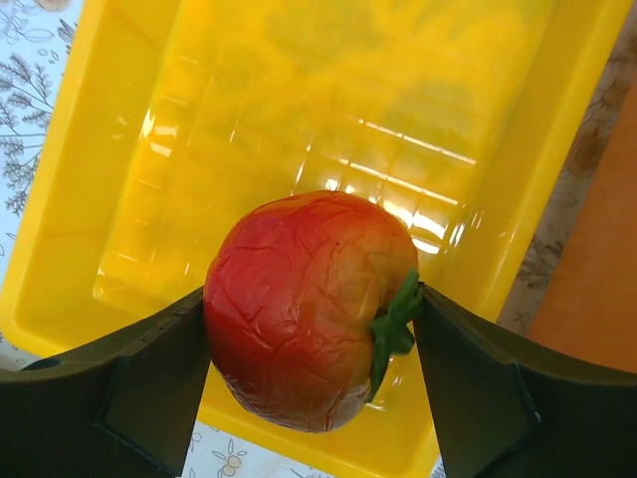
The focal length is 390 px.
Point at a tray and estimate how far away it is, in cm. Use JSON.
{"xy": [436, 110], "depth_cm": 24.0}
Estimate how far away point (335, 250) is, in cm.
11.2
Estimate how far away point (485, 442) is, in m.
0.09
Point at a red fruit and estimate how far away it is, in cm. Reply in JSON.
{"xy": [313, 264], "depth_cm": 11.0}
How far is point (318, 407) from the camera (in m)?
0.11
